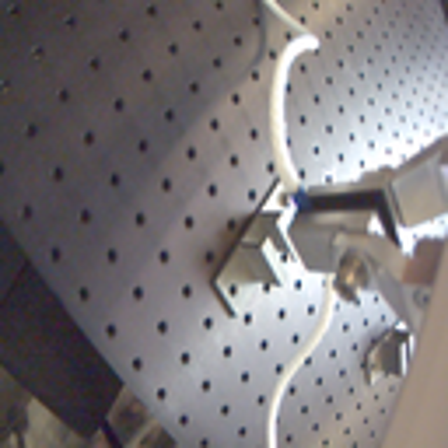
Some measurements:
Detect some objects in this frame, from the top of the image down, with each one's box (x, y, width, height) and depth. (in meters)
- metal bracket: [214, 186, 87, 129], 0.245 m
- metal bracket: [368, 322, 48, 63], 0.365 m

